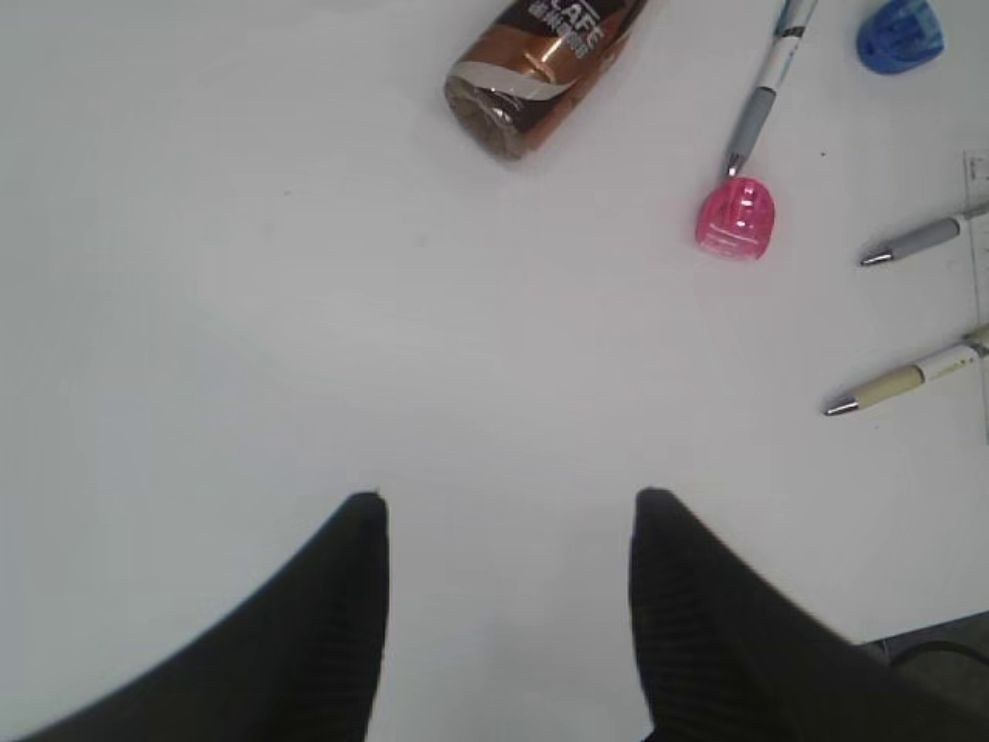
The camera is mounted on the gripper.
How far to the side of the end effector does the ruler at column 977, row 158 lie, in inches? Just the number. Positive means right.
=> 10.3
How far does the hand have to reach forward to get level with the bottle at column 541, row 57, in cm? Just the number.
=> 28.0
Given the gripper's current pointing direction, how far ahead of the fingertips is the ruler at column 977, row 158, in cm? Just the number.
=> 33.5
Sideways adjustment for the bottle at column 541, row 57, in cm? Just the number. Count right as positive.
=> 1.8
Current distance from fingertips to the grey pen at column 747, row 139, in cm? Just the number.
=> 35.0
